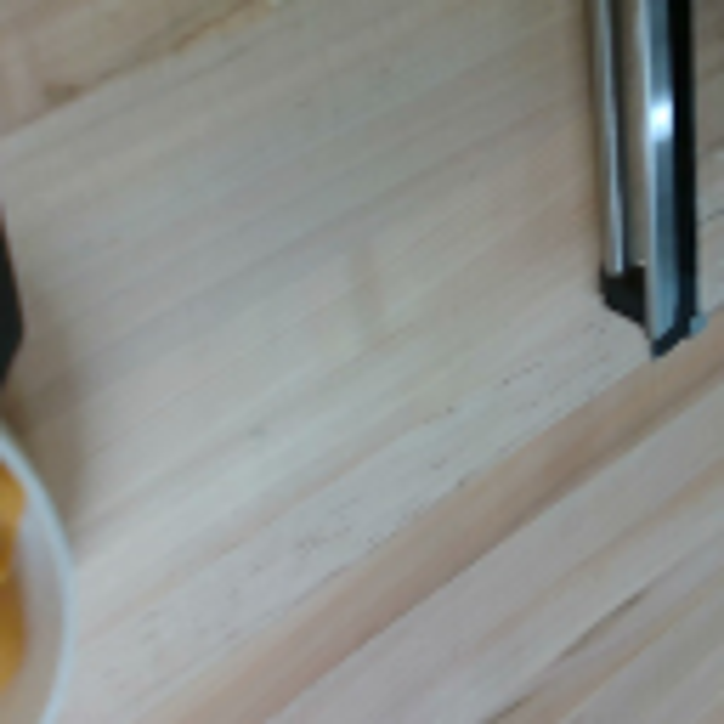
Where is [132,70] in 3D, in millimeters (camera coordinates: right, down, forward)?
(-81, -76, 246)

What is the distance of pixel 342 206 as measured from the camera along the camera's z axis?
0.945 ft

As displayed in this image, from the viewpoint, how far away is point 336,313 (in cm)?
29.8

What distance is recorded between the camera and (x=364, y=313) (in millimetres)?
303

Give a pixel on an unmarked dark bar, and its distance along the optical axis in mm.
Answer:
[647,172], 294 mm

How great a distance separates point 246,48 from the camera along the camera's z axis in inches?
10.20

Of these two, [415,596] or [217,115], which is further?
[415,596]

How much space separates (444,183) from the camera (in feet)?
1.00

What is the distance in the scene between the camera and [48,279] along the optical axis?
9.87 inches

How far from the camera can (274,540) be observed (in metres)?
0.31

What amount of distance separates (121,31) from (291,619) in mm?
200

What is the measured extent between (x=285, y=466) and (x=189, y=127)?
0.11 metres

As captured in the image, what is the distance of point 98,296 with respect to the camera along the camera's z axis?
25.9 centimetres

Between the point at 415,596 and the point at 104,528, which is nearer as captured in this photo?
the point at 104,528

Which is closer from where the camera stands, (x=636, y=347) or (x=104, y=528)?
(x=104, y=528)

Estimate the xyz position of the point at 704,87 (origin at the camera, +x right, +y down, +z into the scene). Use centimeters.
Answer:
(16.6, -9.9, 34.4)

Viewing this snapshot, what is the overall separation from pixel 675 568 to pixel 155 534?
1.012ft

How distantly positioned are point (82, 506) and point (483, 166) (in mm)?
198
